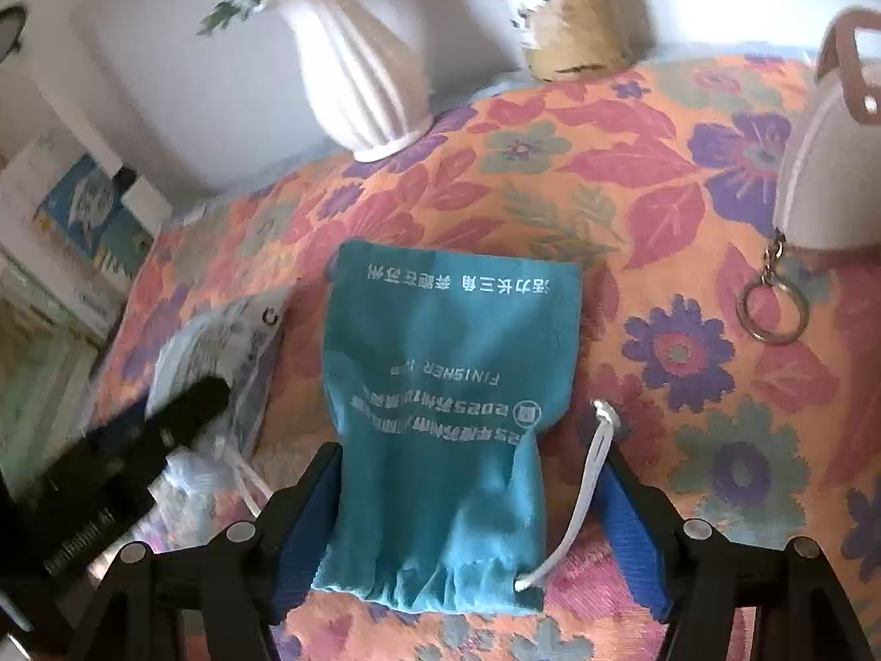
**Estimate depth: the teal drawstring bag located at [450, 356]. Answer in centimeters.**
13.7cm

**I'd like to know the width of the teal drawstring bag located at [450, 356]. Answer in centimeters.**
6.5cm

